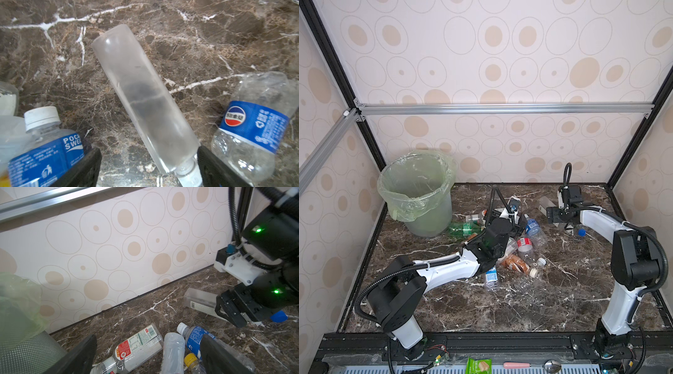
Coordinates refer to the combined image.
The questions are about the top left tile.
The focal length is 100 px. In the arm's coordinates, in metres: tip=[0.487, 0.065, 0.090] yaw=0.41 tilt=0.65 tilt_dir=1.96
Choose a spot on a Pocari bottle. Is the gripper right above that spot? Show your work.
Pocari bottle: pixel (45, 150)
Spot straight below the gripper: (148, 144)
Offset right in the image ≈ -0.109 m
Offset up in the image ≈ -0.004 m
Image right, in the arm's axes = (cos(yaw), sin(yaw)) = (cos(0.41), sin(0.41)) = (0.917, 0.399)
Image up, in the arm's axes = (-sin(yaw), cos(yaw)) = (-0.399, 0.917)
Move = offset right * image right + offset up * image up = -0.109 * (0.917, 0.399) + (-0.004) * (-0.399, 0.917) = (-0.098, -0.047) m
Goal = tip + move = (0.487, 0.065) + (-0.098, -0.047) = (0.389, 0.018) m
Length of the move = sqrt((-0.098)^2 + (-0.047)^2) = 0.109 m
Lined up (within 0.02 m)? 0.109 >= 0.02, so no
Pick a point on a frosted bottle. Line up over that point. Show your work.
Frosted bottle: pixel (142, 97)
Spot straight below the gripper: (148, 144)
Offset right in the image ≈ -0.009 m
Offset up in the image ≈ 0.052 m
Image right, in the arm's axes = (cos(yaw), sin(yaw)) = (cos(0.41), sin(0.41)) = (0.917, 0.399)
Image up, in the arm's axes = (-sin(yaw), cos(yaw)) = (-0.399, 0.917)
Move = offset right * image right + offset up * image up = -0.009 * (0.917, 0.399) + 0.052 * (-0.399, 0.917) = (-0.029, 0.044) m
Goal = tip + move = (0.487, 0.065) + (-0.029, 0.044) = (0.458, 0.109) m
Length of the move = sqrt((-0.029)^2 + 0.044^2) = 0.053 m
Lined up before moving (within 0.02 m)? 0.053 >= 0.02, so no
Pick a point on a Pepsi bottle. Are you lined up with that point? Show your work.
Pepsi bottle: pixel (252, 129)
Spot straight below the gripper: (148, 144)
Offset right in the image ≈ 0.123 m
Offset up in the image ≈ 0.016 m
Image right, in the arm's axes = (cos(yaw), sin(yaw)) = (cos(0.41), sin(0.41)) = (0.917, 0.399)
Image up, in the arm's axes = (-sin(yaw), cos(yaw)) = (-0.399, 0.917)
Move = offset right * image right + offset up * image up = 0.123 * (0.917, 0.399) + 0.016 * (-0.399, 0.917) = (0.106, 0.064) m
Goal = tip + move = (0.487, 0.065) + (0.106, 0.064) = (0.593, 0.129) m
Length of the move = sqrt(0.106^2 + 0.064^2) = 0.124 m
Lined up (within 0.02 m)? 0.124 >= 0.02, so no
